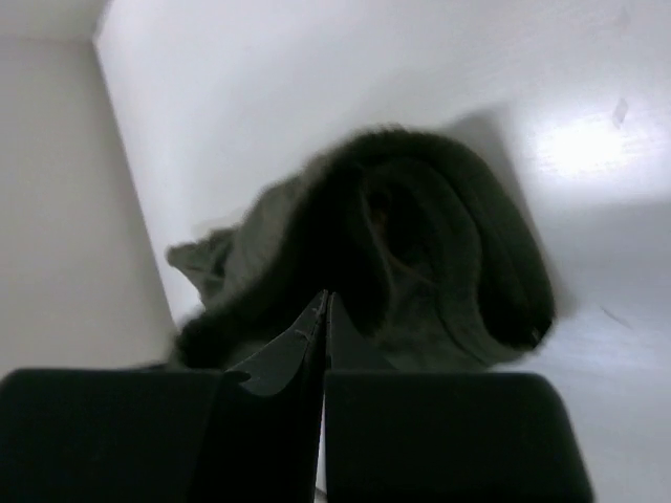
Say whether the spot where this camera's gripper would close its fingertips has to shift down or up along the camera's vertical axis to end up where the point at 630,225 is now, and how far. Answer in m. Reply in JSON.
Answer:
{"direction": "up", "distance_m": 0.029}

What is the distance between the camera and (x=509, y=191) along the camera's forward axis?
225 millimetres

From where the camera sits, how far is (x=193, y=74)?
1.531ft

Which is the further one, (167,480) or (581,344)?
(581,344)

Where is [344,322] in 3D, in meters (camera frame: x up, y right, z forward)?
(-0.020, 0.000, 0.112)

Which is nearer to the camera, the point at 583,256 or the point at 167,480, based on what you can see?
the point at 167,480

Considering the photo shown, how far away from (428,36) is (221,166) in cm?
30.1

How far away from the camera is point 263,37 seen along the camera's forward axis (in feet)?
1.16

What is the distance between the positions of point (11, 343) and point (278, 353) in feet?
2.61

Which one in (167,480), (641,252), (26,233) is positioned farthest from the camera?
(26,233)

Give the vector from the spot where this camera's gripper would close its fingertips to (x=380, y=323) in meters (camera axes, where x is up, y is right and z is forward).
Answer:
(-0.021, 0.025, 0.074)

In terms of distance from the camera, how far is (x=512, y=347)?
0.22 meters

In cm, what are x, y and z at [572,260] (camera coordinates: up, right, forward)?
(-0.6, 11.7, 20.9)

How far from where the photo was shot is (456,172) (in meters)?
0.23

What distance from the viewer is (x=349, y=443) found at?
3.1 cm

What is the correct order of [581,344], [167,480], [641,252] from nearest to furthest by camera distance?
1. [167,480]
2. [641,252]
3. [581,344]

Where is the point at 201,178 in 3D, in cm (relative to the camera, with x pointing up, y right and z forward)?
(8.8, -18.1, 51.8)

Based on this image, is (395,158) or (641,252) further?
(395,158)

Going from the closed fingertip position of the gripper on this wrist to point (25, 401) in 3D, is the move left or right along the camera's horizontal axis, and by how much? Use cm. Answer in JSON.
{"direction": "left", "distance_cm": 2.0}

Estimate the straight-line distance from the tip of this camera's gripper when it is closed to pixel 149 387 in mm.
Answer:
116

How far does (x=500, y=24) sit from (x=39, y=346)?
0.82 meters

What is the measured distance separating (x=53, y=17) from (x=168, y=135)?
1.030 ft

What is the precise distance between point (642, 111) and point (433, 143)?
0.306ft

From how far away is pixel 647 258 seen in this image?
0.18 m

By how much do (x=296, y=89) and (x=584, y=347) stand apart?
0.28 meters

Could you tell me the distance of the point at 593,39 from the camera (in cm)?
17.9

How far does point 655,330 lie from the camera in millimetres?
189
